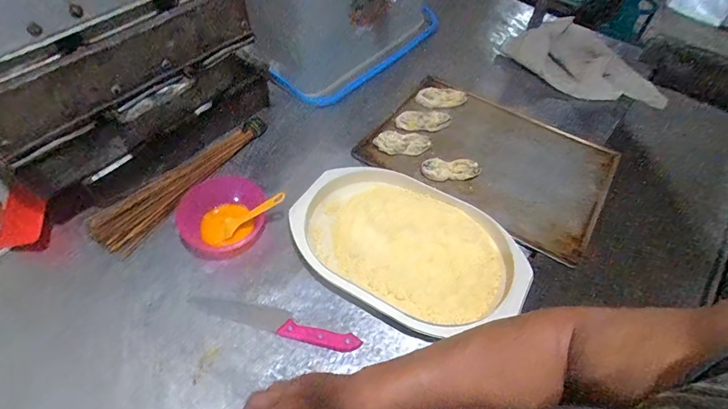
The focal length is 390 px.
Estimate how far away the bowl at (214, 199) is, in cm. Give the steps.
Edges: (174, 217), (266, 217)
Real span across the line of sight ≈ 15.4 cm
Span in the image = 266 - 174 = 92 px
Depth = focal length × real span / span in the image = 390 × 15.4 / 92 = 65.3 cm
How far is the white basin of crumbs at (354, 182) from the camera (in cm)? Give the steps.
Edges: (298, 199), (521, 310)
Real span across the line of sight ≈ 41.0 cm
Span in the image = √((521 - 298)² + (310 - 199)²) = 249 px
Depth = focal length × real span / span in the image = 390 × 41.0 / 249 = 64.2 cm
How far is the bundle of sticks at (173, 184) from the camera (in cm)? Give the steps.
Edges: (90, 236), (266, 128)
Real span across the line of sight ≈ 38.7 cm
Span in the image = √((266 - 90)² + (236 - 128)²) = 206 px
Depth = focal length × real span / span in the image = 390 × 38.7 / 206 = 73.3 cm
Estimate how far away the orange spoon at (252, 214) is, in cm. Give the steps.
Edges: (222, 235), (284, 192)
Real span across the line of sight ≈ 12.3 cm
Span in the image = √((284 - 222)² + (235 - 192)²) = 75 px
Depth = focal length × real span / span in the image = 390 × 12.3 / 75 = 64.0 cm
